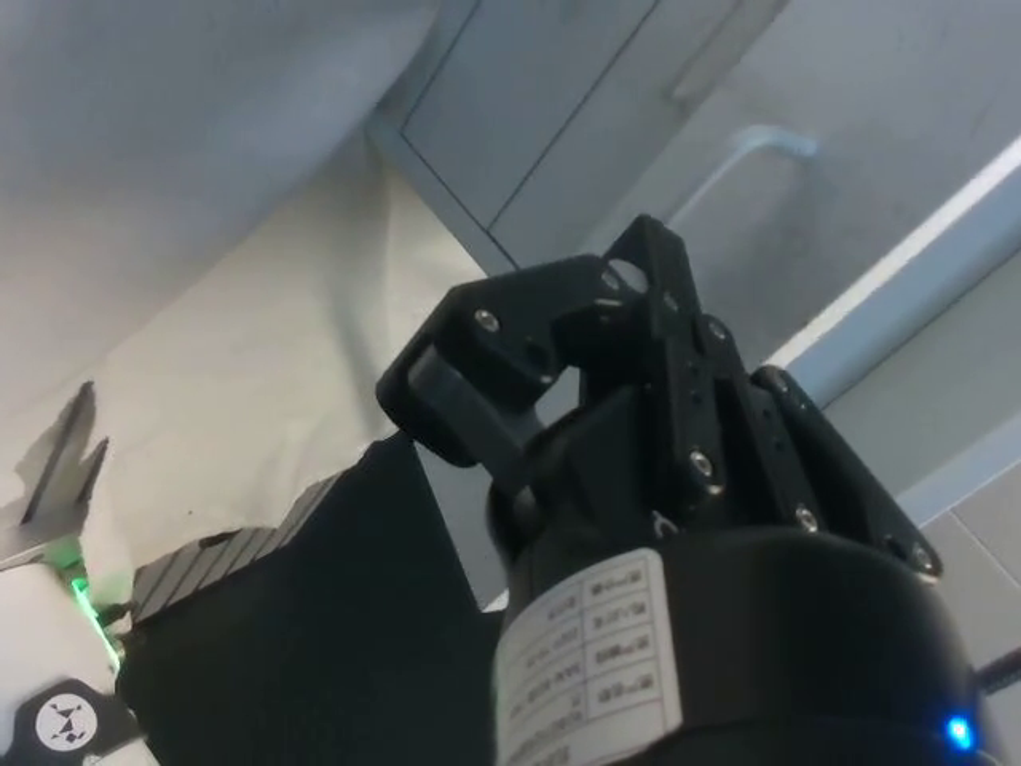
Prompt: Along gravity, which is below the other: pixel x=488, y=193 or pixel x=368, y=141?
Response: pixel x=368, y=141

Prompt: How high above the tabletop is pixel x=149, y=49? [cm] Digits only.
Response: 0.0

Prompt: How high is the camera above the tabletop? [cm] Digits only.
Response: 27.3

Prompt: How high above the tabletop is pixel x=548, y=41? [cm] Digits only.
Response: 5.7

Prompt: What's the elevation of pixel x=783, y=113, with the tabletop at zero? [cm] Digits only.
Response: 20.6

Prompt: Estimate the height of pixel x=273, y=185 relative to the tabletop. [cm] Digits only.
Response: 1.8

